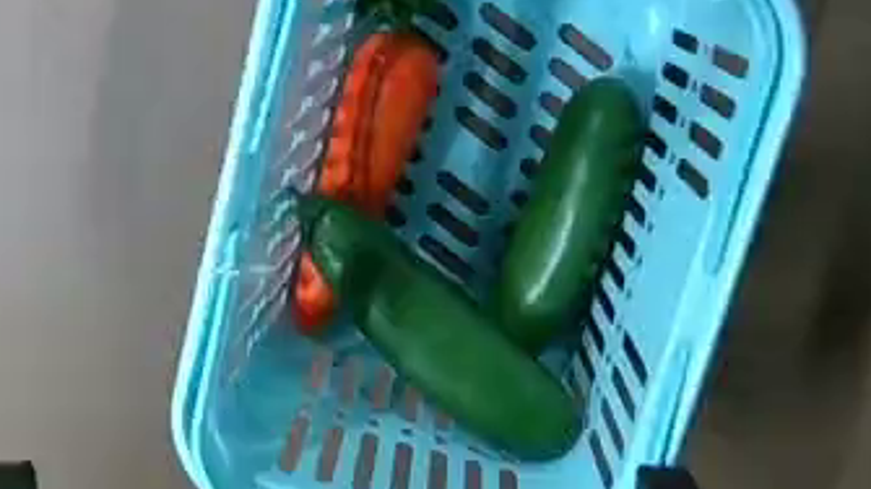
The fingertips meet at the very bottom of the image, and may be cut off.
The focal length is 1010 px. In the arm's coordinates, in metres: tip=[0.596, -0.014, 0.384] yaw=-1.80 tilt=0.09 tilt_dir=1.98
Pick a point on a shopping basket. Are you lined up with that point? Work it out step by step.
Shopping basket: at (708, 271)
Going straight down, the gripper lands at: (436, 103)
Error right in the picture ≈ 0.110 m
Error up in the picture ≈ -0.043 m
Picture right, in the arm's axes = (cos(yaw), sin(yaw)) = (cos(-1.80), sin(-1.80)) = (-0.227, -0.974)
Picture up, in the arm's axes = (-sin(yaw), cos(yaw)) = (0.974, -0.227)
Move = error right × picture right + error up × picture up = 0.110 × (-0.227, -0.974) + (-0.043) × (0.974, -0.227) = (-0.067, -0.097) m
New position = tip + move = (0.596, -0.014) + (-0.067, -0.097) = (0.529, -0.111) m
Distance to move = √((-0.067)² + (-0.097)²) = 0.118 m
Lined up (within 0.02 m)? 0.118 ≥ 0.02, so no
